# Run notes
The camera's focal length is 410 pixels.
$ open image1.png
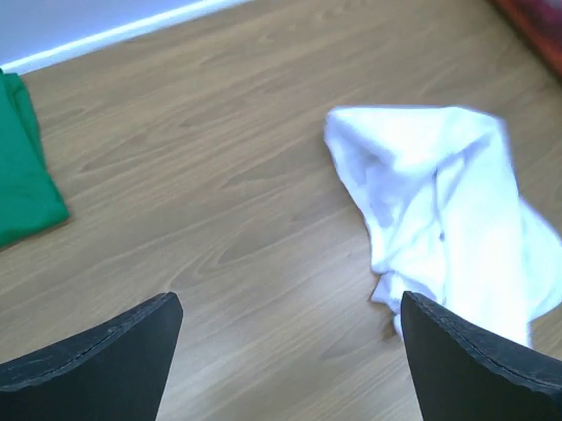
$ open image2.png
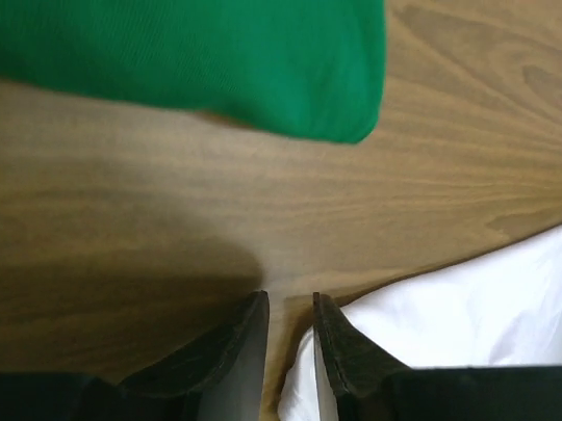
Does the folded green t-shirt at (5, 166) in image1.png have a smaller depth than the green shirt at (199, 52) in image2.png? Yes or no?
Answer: No.
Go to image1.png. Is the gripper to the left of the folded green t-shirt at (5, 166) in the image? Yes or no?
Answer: No.
